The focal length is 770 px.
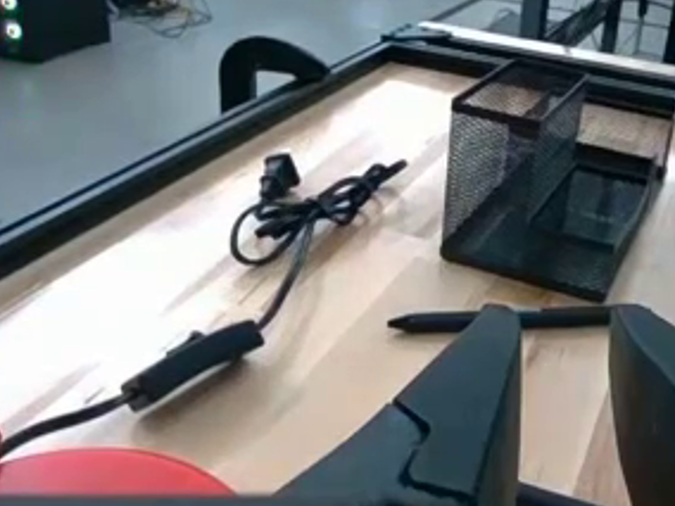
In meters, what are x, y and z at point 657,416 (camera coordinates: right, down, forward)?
(0.033, 0.017, 0.077)

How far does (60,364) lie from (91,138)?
2.37 meters

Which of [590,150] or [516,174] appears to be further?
[590,150]

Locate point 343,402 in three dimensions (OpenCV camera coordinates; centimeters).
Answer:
(0.4, 6.6, 35.4)

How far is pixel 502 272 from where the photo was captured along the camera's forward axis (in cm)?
44.2

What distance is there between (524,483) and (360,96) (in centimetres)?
47.4

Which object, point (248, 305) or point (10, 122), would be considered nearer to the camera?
point (248, 305)

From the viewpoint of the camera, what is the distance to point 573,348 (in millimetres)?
376

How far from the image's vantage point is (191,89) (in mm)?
3020

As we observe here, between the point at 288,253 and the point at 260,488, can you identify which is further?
the point at 288,253

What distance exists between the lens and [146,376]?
348mm

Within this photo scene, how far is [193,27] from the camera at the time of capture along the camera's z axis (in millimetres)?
3736

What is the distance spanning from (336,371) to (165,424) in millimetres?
76

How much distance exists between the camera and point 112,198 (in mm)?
507

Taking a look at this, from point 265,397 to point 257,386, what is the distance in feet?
0.04

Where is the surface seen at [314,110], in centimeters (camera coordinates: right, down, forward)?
(-1.7, -12.2, 67.1)

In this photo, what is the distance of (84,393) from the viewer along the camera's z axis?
36.7cm

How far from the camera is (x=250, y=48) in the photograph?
2.305ft

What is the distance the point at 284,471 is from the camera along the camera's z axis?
0.32 meters

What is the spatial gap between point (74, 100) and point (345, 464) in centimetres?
304.9

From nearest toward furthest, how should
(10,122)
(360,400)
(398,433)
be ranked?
(398,433) < (360,400) < (10,122)

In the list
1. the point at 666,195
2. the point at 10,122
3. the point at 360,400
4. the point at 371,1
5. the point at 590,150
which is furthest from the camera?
the point at 371,1

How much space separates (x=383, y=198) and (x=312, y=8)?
3.32 meters
